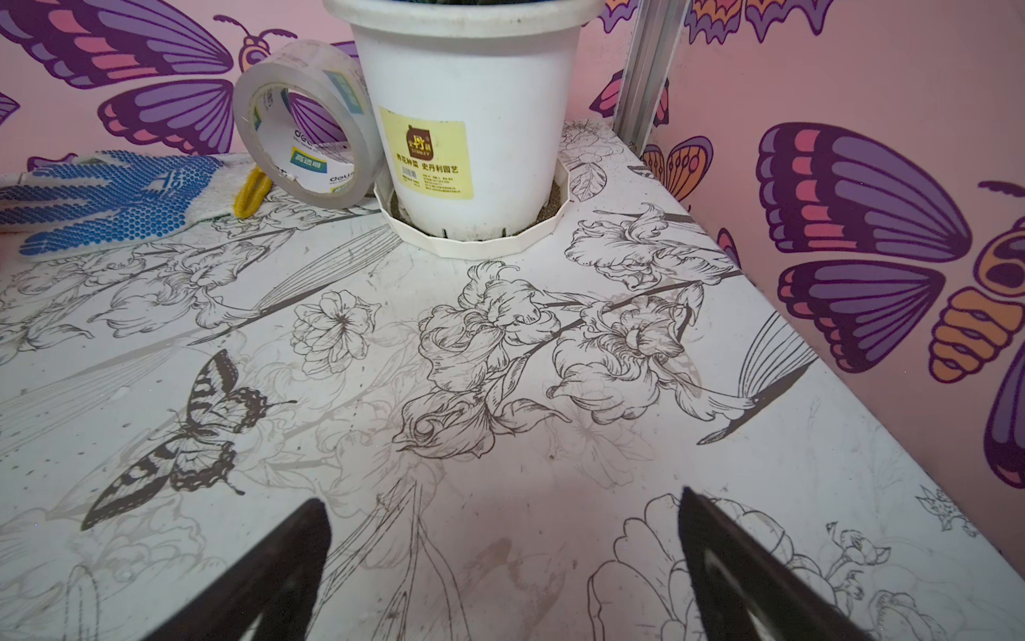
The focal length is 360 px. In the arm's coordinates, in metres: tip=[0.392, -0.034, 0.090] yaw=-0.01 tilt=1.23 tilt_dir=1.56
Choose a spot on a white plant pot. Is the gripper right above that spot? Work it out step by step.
White plant pot: at (464, 70)
Where the gripper would land: (505, 581)
Error right in the picture: about -0.023 m
Error up in the picture: about 0.186 m
Picture right, in the arm's axes = (cos(yaw), sin(yaw)) = (cos(-0.01), sin(-0.01)) = (1.000, -0.010)
Picture up, in the arm's axes = (-sin(yaw), cos(yaw)) = (0.010, 1.000)
Move = error right * picture right + error up * picture up = -0.023 * (1.000, -0.010) + 0.186 * (0.010, 1.000) = (-0.021, 0.186) m
Goal = tip + move = (0.392, -0.034) + (-0.021, 0.186) = (0.371, 0.152) m
Distance to move = sqrt((-0.021)^2 + 0.186^2) = 0.187 m
Lined up (within 0.02 m)? 0.187 >= 0.02, so no
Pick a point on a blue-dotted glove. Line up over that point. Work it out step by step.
Blue-dotted glove: at (108, 201)
Where the gripper would land: (505, 581)
Error right in the picture: about -0.335 m
Error up in the picture: about 0.241 m
Picture right, in the arm's axes = (cos(yaw), sin(yaw)) = (cos(-0.01), sin(-0.01)) = (1.000, -0.010)
Picture up, in the arm's axes = (-sin(yaw), cos(yaw)) = (0.010, 1.000)
Move = error right * picture right + error up * picture up = -0.335 * (1.000, -0.010) + 0.241 * (0.010, 1.000) = (-0.333, 0.244) m
Goal = tip + move = (0.392, -0.034) + (-0.333, 0.244) = (0.059, 0.210) m
Distance to move = sqrt((-0.333)^2 + 0.244^2) = 0.413 m
Lined up to begin with (within 0.02 m)? 0.413 >= 0.02, so no
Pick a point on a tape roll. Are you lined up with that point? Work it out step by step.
Tape roll: at (325, 170)
Where the gripper would land: (505, 581)
Error right in the picture: about -0.161 m
Error up in the picture: about 0.275 m
Picture right, in the arm's axes = (cos(yaw), sin(yaw)) = (cos(-0.01), sin(-0.01)) = (1.000, -0.010)
Picture up, in the arm's axes = (-sin(yaw), cos(yaw)) = (0.010, 1.000)
Move = error right * picture right + error up * picture up = -0.161 * (1.000, -0.010) + 0.275 * (0.010, 1.000) = (-0.158, 0.277) m
Goal = tip + move = (0.392, -0.034) + (-0.158, 0.277) = (0.234, 0.243) m
Distance to move = sqrt((-0.158)^2 + 0.277^2) = 0.319 m
Lined up (within 0.02 m)? 0.319 >= 0.02, so no
